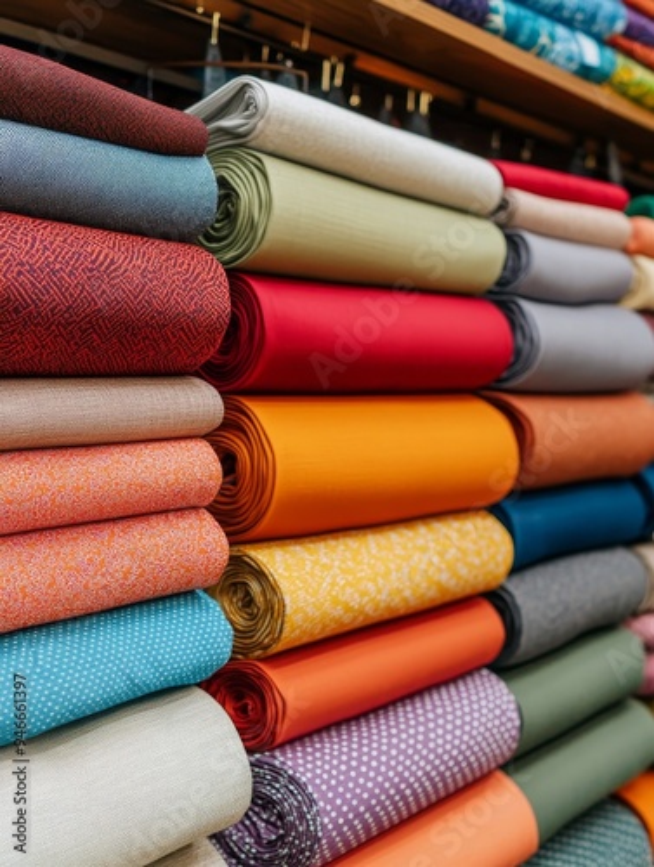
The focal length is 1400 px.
Question: what is distance of the sage green fabric roll at [342, 228] to the camera
1: 2.00 m
2: 1.15 m
3: 6.08 m
4: 3.49 m
Answer: 1

Question: What distance separates the sage green fabric roll at [342, 228] from the orange fabric roll at [358, 462]?
1: 0.51 m
2: 0.34 m
Answer: 2

